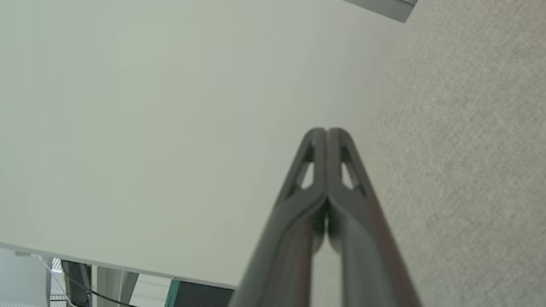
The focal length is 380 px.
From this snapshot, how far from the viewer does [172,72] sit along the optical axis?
0.772 m

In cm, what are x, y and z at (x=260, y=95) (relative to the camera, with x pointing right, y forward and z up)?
(-2.3, 78.9, 12.1)

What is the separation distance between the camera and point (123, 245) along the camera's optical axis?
46.21 inches

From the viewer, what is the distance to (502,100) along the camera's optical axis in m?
0.182

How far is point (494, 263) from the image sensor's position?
0.550ft

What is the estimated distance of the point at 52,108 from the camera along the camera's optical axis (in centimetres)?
86.3

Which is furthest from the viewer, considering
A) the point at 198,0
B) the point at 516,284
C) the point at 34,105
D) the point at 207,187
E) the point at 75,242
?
the point at 75,242

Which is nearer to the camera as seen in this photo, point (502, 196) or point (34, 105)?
point (502, 196)

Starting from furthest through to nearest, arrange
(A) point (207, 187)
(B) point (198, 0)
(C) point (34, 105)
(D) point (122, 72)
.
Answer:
(A) point (207, 187)
(C) point (34, 105)
(D) point (122, 72)
(B) point (198, 0)

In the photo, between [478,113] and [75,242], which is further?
[75,242]

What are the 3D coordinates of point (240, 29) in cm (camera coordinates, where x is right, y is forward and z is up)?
(-5.9, 69.4, 22.9)

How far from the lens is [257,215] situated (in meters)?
1.044

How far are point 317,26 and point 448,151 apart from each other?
20.10 inches

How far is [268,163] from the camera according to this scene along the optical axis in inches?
36.05

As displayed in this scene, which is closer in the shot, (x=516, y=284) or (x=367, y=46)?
(x=516, y=284)

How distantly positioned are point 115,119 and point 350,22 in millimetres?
543

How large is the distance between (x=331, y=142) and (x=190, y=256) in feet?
3.838

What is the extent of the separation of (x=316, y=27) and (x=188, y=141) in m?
0.395

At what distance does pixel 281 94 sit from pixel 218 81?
12.9 centimetres

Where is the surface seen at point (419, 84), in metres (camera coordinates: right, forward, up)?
(0.114, 0.281, 0.054)

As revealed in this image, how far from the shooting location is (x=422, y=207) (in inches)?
9.20

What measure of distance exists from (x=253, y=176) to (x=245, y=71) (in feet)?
0.953

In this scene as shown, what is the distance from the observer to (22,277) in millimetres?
1893
